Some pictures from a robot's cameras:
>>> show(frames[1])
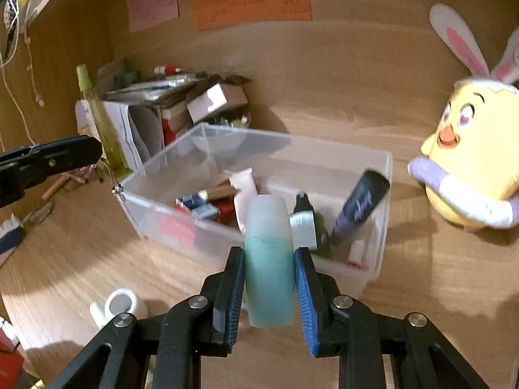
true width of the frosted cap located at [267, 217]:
2.2cm
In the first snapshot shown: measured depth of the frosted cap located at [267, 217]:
13.0cm
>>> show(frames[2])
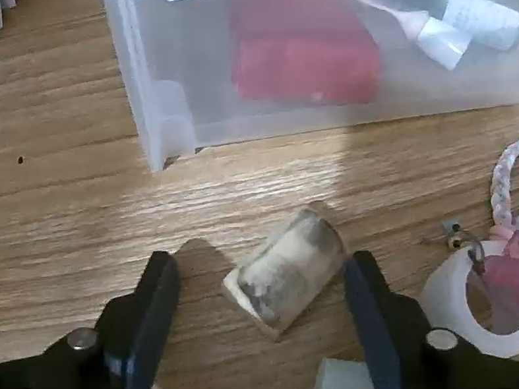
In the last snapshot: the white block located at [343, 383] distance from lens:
9.7cm
